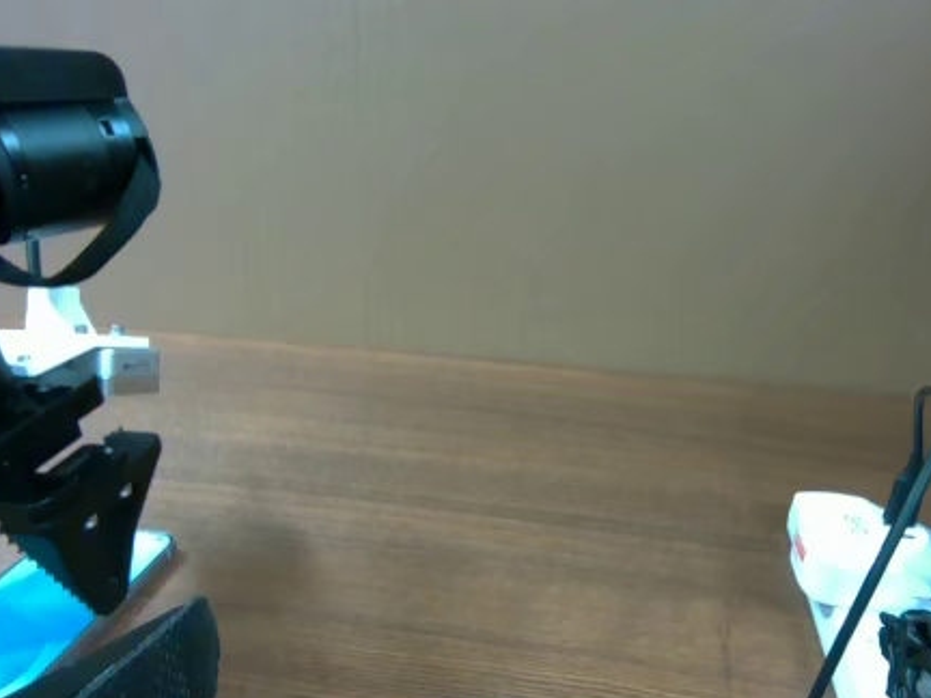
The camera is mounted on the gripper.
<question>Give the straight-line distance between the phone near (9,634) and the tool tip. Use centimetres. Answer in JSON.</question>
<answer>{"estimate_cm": 35}</answer>
